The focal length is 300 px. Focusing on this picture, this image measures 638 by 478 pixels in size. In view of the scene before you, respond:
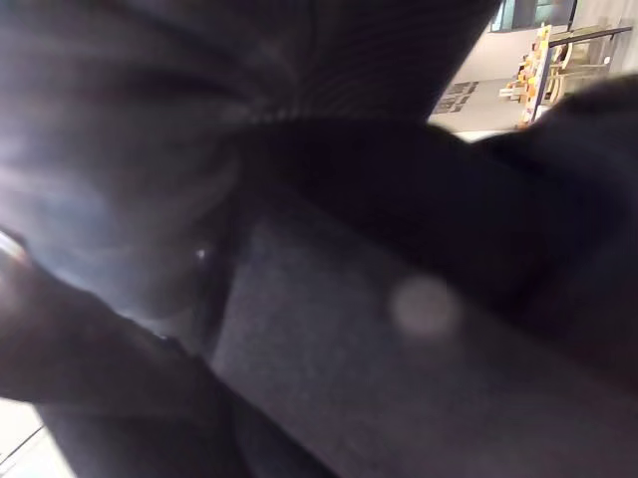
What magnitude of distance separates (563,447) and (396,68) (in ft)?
0.309

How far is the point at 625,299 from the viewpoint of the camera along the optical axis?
0.163 ft

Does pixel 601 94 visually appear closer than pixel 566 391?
No

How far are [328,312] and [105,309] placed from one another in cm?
4.8

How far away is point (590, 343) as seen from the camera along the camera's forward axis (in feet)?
0.159

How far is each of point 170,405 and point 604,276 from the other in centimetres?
8.4

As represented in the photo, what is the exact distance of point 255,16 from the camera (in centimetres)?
5.1

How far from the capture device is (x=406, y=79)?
0.090m

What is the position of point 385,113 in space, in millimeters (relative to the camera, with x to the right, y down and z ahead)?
(23, -43, 93)

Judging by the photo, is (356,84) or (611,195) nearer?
(611,195)

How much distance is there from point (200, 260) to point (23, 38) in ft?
0.216

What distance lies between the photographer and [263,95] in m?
0.060

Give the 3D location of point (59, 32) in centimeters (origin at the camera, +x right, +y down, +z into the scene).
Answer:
(-4.4, -3.8, 5.1)

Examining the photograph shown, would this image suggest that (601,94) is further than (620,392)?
Yes

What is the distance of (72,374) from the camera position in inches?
2.14

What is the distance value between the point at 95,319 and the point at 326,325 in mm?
48

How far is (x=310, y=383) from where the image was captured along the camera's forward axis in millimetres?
54

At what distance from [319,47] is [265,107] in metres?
0.028

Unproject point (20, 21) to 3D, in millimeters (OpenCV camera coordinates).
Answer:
(-64, -51, 63)

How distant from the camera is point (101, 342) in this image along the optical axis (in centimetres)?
5.9

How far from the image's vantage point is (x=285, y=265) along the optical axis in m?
0.056
